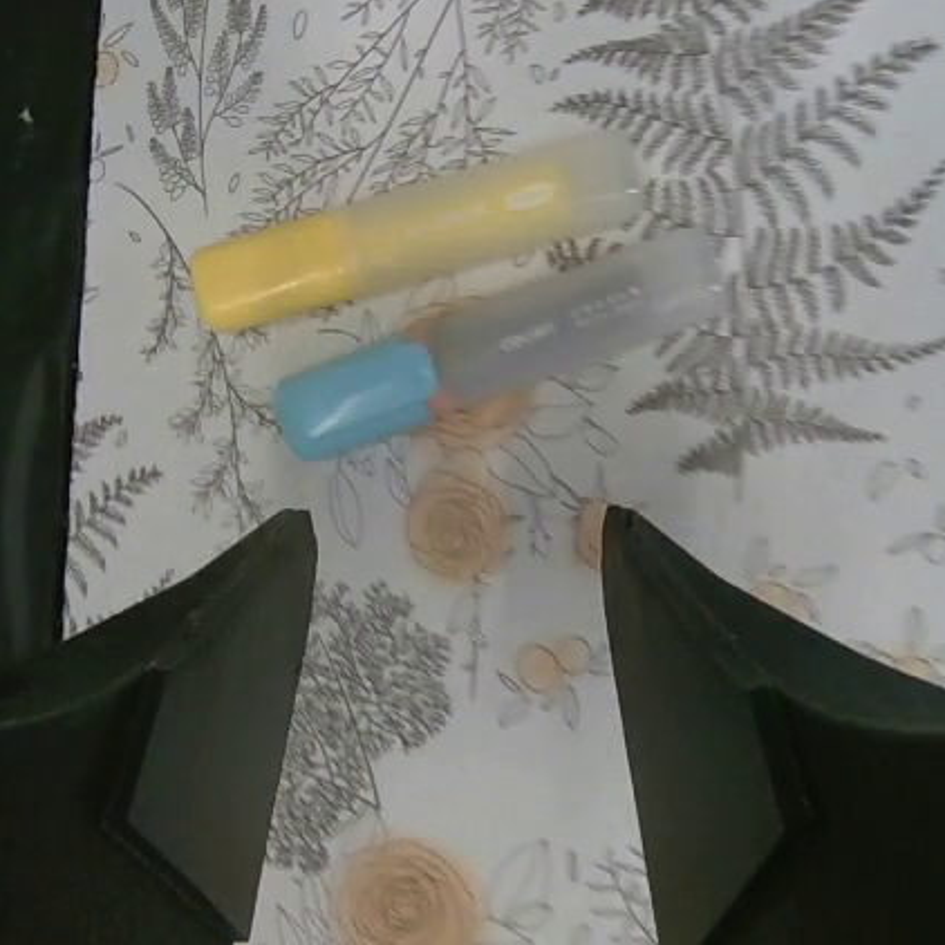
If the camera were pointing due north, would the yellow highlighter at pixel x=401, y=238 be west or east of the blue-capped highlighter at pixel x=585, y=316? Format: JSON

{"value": "west"}

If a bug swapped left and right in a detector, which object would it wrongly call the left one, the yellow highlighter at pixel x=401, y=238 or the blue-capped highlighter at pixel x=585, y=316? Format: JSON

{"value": "the blue-capped highlighter"}

